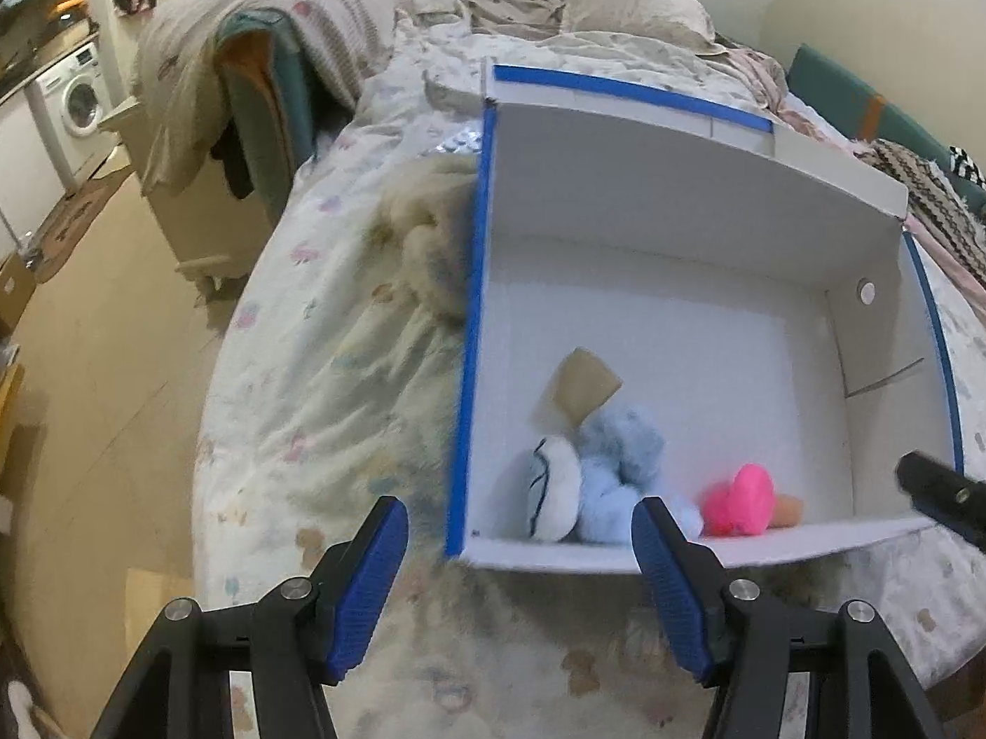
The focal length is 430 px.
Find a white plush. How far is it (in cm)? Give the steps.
Location: (551, 486)
Endpoints: (529, 487), (581, 490)
Size in pixels = √((581 - 529)² + (490 - 487)²) = 52 px
Real size ≈ 2.8 cm
Depth = focal length · real size / size in pixels = 430 · 2.8 / 52 = 23.2 cm
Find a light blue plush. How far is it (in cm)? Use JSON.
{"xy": [623, 468], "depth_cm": 24.0}
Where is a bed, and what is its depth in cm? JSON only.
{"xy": [329, 361], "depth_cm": 28.8}
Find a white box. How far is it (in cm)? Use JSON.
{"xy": [664, 213], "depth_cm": 27.9}
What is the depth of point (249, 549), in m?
0.212
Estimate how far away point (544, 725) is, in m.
0.187
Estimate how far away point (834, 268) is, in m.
0.305
